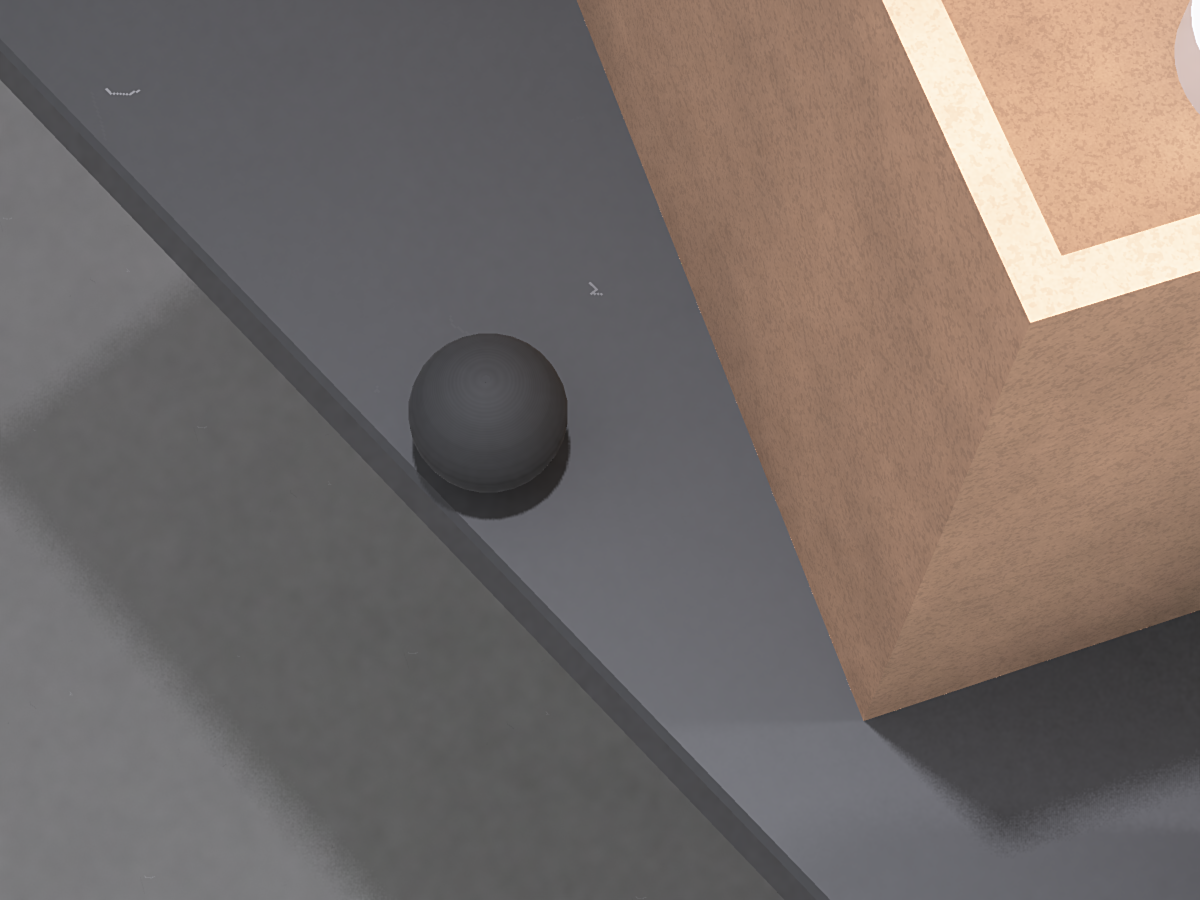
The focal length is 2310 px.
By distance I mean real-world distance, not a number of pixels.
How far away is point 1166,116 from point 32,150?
3.137 ft

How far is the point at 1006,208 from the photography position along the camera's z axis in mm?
372

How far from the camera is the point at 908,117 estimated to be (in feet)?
1.287

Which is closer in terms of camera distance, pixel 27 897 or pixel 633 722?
pixel 633 722

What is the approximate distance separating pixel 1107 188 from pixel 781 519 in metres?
0.132

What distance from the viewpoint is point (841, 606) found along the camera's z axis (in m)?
0.552

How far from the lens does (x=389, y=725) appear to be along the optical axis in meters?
1.293

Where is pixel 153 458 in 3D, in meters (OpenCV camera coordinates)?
(-0.263, 0.005, 1.355)

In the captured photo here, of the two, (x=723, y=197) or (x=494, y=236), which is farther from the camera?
(x=494, y=236)

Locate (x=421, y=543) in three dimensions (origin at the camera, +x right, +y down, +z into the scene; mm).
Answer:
(-104, 54, 1337)

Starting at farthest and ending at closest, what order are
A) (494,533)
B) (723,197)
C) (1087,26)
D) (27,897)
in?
(27,897) → (1087,26) → (494,533) → (723,197)

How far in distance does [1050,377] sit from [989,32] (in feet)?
0.902

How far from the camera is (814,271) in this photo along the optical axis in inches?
19.03

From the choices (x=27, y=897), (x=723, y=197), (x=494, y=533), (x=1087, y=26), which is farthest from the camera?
(x=27, y=897)

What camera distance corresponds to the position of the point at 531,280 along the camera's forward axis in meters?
0.613

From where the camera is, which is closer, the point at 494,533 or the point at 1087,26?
the point at 494,533

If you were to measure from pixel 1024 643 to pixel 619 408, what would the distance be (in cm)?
12.2

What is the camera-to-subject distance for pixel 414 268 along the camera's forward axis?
613 millimetres

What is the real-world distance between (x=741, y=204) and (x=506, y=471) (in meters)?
0.089

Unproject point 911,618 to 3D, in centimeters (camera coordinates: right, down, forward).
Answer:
(6.7, 3.6, 49.6)

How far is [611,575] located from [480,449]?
5.0 cm

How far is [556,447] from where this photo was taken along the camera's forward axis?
570 millimetres

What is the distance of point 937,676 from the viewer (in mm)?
550
